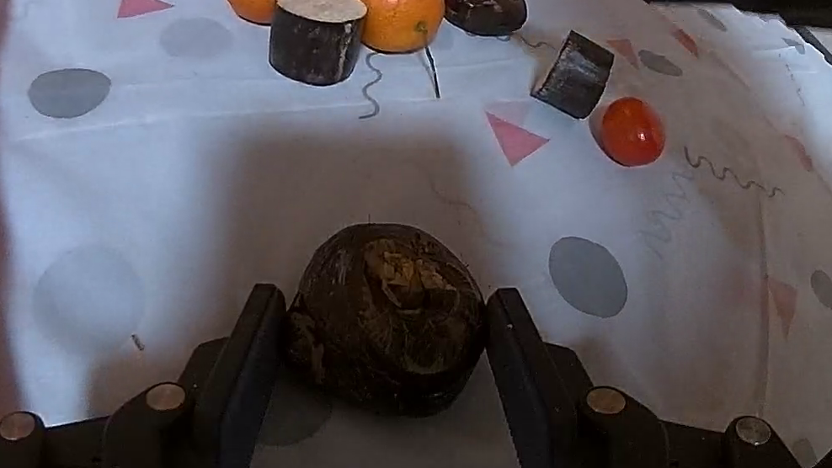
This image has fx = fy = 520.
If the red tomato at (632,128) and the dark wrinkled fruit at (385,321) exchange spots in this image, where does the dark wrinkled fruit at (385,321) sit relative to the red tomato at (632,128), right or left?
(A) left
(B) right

B

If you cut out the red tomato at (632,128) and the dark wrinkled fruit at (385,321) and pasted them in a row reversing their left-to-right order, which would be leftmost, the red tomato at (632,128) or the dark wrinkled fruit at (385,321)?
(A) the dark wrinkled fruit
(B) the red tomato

B

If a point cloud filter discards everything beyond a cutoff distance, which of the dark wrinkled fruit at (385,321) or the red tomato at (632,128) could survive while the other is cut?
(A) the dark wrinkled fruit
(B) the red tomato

A

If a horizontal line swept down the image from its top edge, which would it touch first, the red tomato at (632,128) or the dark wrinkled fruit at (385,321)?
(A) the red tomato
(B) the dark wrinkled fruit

A

